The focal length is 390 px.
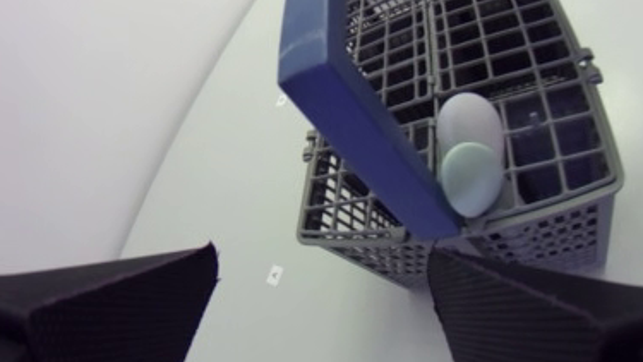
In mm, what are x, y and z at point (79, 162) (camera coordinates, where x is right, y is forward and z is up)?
(-392, 544, 25)

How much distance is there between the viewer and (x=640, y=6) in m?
0.229

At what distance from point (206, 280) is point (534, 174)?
0.396 ft

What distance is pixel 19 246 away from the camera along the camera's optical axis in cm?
46.9

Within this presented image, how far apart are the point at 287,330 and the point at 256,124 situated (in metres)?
0.278

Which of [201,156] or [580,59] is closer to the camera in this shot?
[580,59]

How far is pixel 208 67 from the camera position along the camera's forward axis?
71.3 centimetres

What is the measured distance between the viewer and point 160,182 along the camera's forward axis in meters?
0.606

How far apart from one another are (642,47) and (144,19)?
715 millimetres

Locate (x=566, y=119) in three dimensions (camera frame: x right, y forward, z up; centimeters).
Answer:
(9.6, 13.0, 2.3)

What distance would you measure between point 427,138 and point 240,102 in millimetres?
434

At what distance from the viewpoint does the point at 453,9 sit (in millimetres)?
196

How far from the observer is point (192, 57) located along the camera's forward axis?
2.251ft

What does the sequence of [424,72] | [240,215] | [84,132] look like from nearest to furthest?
[424,72] → [240,215] → [84,132]

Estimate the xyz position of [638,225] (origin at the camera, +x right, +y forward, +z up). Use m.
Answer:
(0.197, 0.182, -0.032)

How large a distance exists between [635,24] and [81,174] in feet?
2.425

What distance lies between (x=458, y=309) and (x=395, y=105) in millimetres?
131

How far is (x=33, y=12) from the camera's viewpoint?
448 mm

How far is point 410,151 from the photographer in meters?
0.119

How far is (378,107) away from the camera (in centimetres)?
10.6

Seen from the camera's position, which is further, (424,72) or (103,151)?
(103,151)

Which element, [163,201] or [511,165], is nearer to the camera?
[511,165]

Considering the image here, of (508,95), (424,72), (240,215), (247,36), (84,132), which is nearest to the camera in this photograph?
(508,95)
